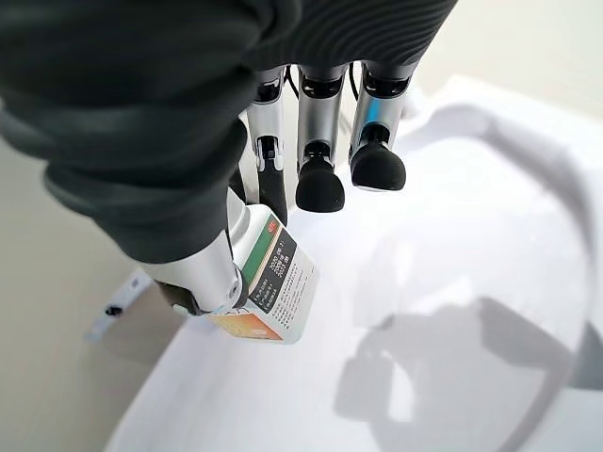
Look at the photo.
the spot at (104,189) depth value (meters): 0.050
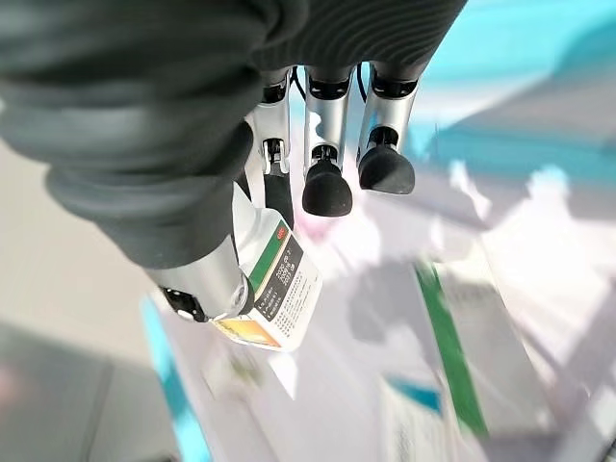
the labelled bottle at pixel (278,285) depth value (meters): 0.115
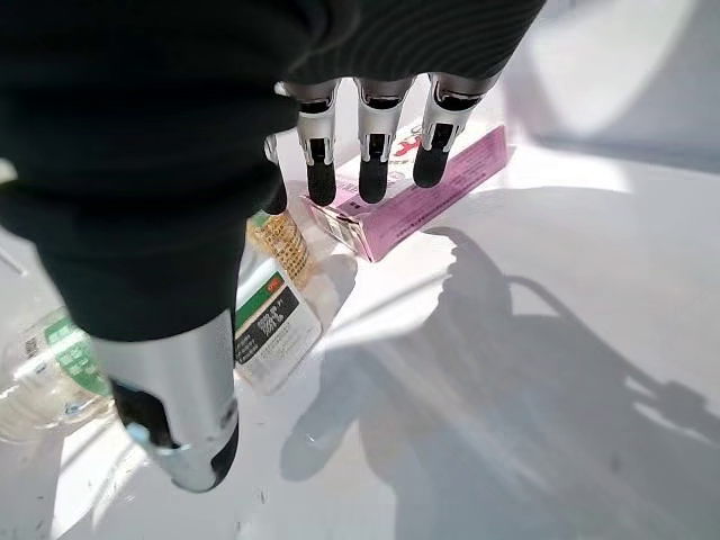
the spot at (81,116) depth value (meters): 0.040
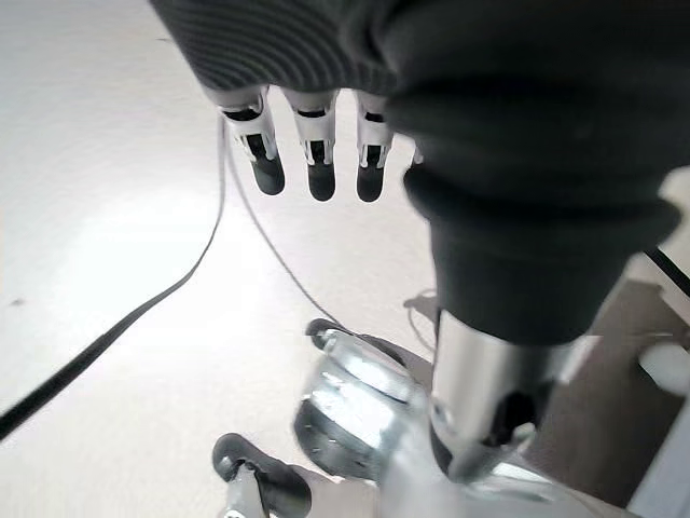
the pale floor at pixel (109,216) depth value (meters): 0.632
